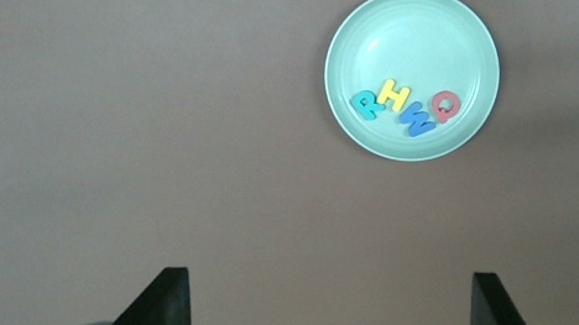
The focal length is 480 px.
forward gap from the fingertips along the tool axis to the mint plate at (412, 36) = 16.2 inches
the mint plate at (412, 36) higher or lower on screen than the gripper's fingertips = higher
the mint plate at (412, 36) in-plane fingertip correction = right: 2.7 inches, up: 4.7 inches
